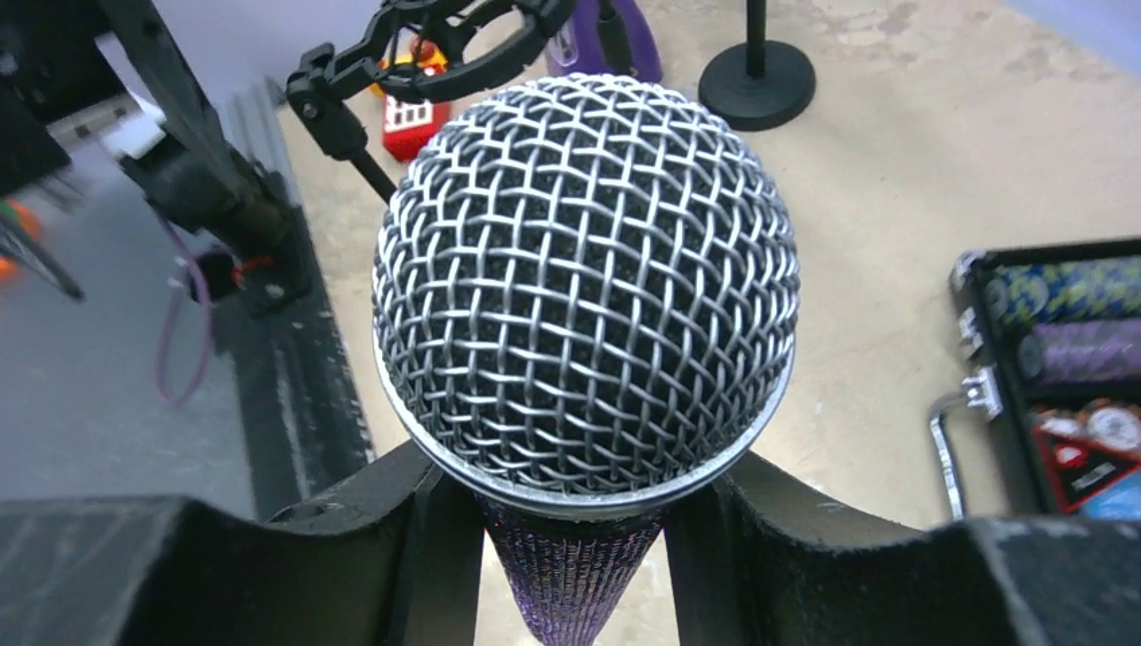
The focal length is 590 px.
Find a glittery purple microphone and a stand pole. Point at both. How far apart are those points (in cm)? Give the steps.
Glittery purple microphone: at (588, 272), depth ≈ 6.4 cm
Stand pole: at (758, 80), depth ≈ 55.3 cm
Gap in the image plane ≈ 28.6 cm
Depth gap = 55.3 − 6.4 = 48.9 cm
Distance = √(gap in the image plane² + depth gap²) = √(28.6² + 48.9²) = 56.6 cm
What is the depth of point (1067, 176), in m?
0.451
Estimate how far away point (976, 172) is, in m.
0.472
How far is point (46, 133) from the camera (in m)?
0.287
